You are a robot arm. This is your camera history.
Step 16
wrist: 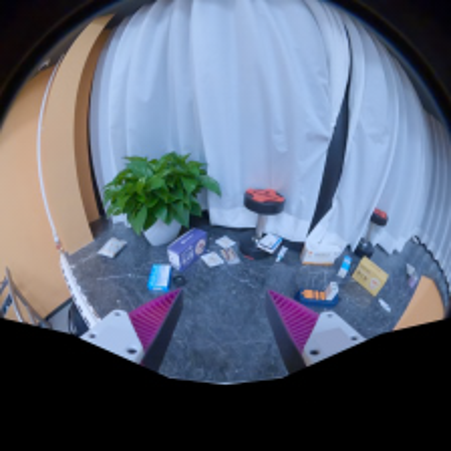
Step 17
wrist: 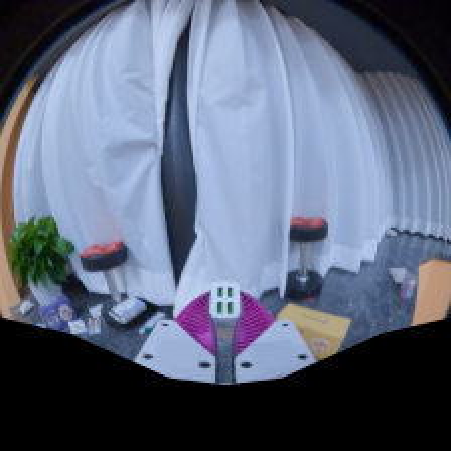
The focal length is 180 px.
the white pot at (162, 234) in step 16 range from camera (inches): 28.8
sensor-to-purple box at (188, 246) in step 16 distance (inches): 25.6
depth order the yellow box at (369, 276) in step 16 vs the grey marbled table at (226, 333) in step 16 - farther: yellow box
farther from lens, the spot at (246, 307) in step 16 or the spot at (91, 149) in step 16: spot at (91, 149) in step 16
